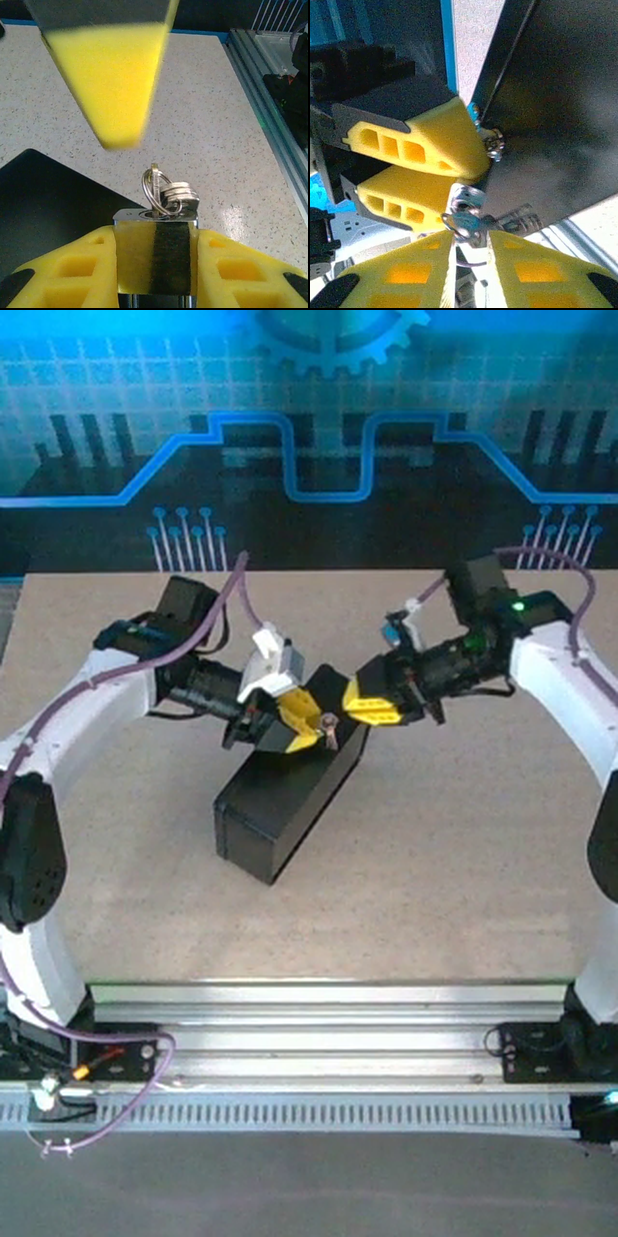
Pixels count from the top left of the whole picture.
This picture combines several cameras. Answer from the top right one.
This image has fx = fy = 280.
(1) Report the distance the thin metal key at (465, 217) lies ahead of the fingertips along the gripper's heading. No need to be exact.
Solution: About 3 centimetres
